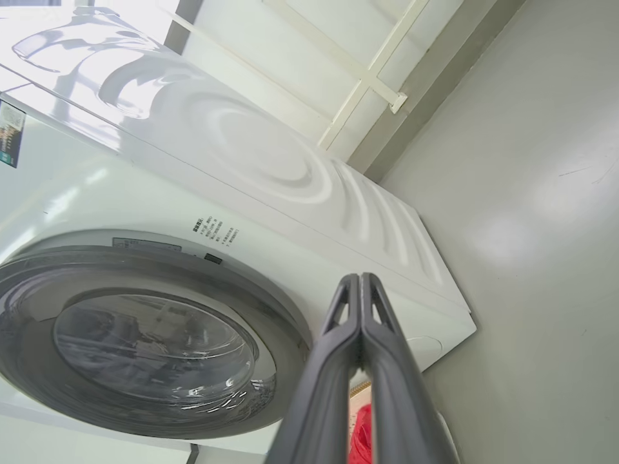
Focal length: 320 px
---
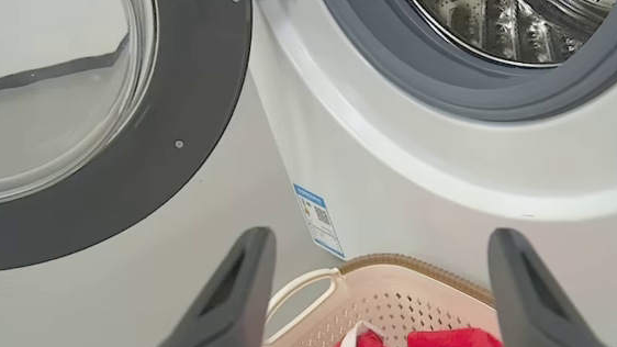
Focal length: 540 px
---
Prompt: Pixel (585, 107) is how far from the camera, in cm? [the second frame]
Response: 35.8 cm

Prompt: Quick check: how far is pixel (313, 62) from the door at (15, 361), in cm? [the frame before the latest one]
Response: 121.7 cm

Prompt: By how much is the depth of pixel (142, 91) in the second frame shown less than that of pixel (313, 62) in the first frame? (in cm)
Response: 73.6 cm

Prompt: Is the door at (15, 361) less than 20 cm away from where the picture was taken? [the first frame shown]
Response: no

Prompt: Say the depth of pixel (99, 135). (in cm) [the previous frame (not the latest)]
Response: 36.6 cm

